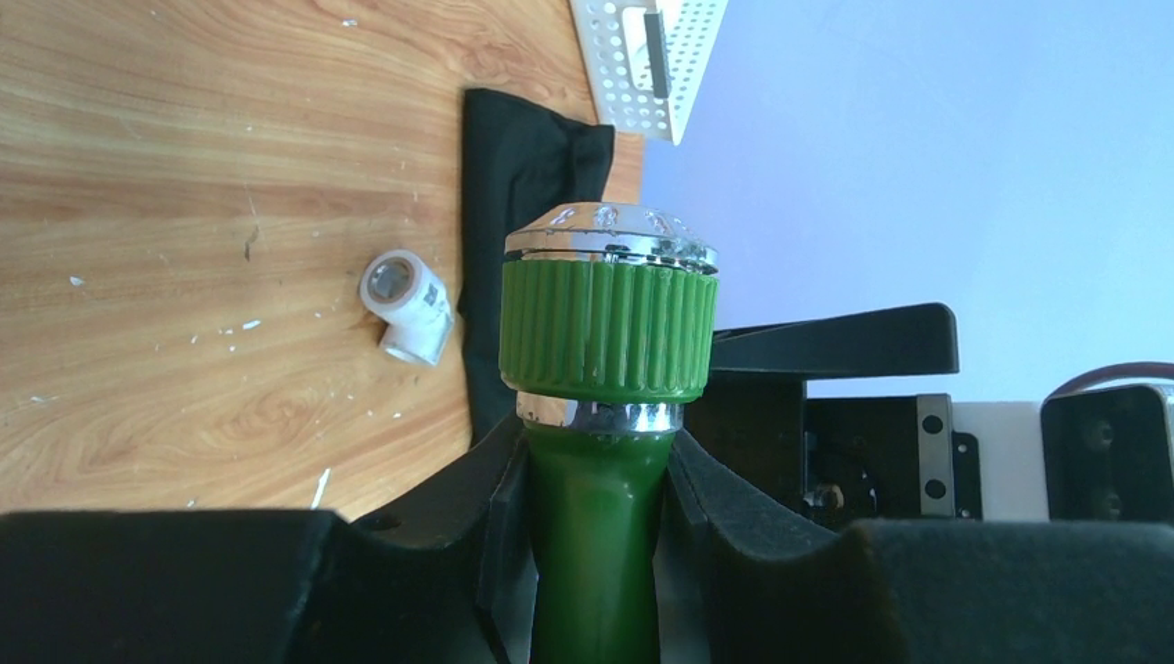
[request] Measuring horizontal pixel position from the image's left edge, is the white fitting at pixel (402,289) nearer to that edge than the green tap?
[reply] yes
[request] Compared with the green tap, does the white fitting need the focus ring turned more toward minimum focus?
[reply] no
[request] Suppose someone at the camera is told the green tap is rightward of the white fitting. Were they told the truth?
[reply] yes
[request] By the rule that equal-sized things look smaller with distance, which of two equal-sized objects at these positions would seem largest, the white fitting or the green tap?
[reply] the green tap
